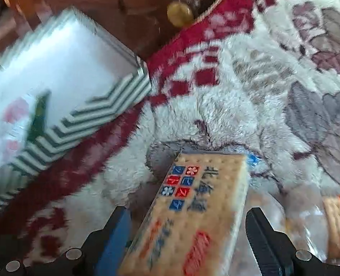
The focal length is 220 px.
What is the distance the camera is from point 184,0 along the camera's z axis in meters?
0.46

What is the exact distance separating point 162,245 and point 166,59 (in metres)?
0.22

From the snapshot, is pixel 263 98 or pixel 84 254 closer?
pixel 84 254

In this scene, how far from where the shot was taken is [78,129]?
183 millimetres

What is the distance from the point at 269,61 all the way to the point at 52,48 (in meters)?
0.31

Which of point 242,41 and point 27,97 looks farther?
point 242,41

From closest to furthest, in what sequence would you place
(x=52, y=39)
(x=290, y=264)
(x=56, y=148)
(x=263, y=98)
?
(x=290, y=264) → (x=56, y=148) → (x=263, y=98) → (x=52, y=39)

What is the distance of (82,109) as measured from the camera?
172mm

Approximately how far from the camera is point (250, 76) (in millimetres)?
236

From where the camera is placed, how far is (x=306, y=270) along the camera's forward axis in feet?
0.18

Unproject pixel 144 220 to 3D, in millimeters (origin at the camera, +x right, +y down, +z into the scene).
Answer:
(-16, 52, 133)

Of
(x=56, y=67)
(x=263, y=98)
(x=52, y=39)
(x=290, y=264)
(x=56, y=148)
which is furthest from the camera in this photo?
(x=52, y=39)

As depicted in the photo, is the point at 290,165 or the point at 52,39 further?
the point at 52,39

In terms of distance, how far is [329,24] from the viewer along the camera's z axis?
9.78 inches

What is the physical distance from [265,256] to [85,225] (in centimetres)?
15.2

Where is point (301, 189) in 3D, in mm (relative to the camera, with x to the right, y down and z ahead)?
(111, 42, 160)

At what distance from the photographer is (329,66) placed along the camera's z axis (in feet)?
0.86

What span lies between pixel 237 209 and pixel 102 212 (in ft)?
0.38

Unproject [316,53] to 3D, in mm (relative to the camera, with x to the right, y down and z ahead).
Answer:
(226, -140, 277)

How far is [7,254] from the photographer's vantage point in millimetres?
89

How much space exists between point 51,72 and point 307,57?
0.37 metres

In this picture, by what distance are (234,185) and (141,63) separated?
129 mm

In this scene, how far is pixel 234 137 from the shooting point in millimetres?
200
